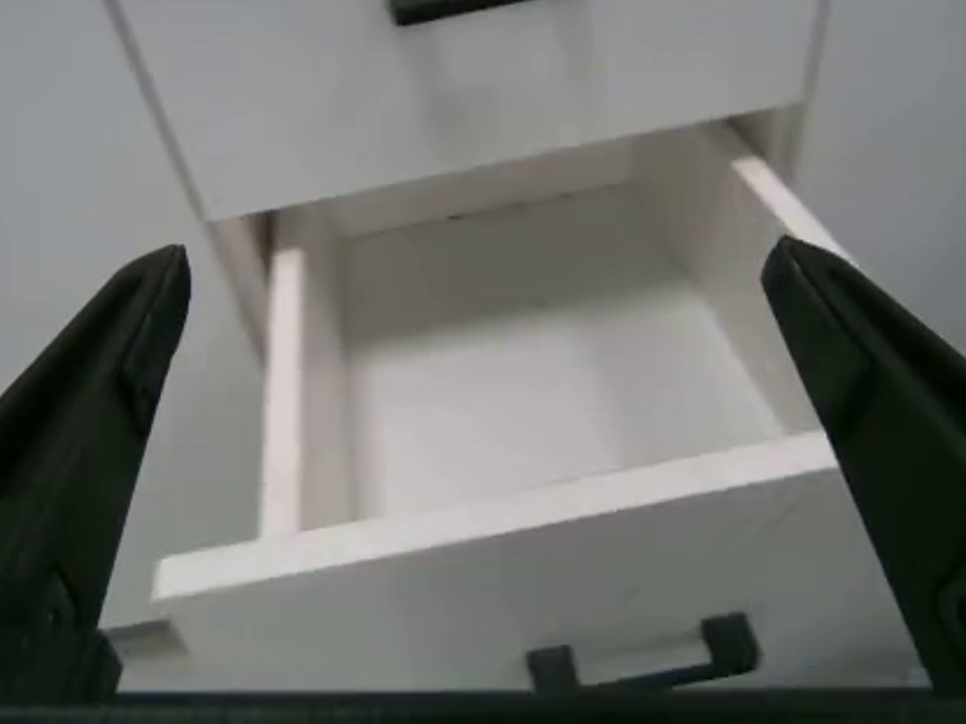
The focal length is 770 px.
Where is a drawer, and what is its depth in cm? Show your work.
Location: (324, 103)
Edge pixels: (140, 52), (806, 52)
Span in the image = 806 - 140 = 666 px
True span ≈ 37.4 cm
Depth = focal length · true span / span in the image = 770 · 37.4 / 666 = 43.2 cm
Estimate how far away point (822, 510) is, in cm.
30.9
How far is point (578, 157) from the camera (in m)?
0.693
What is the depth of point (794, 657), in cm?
39.0
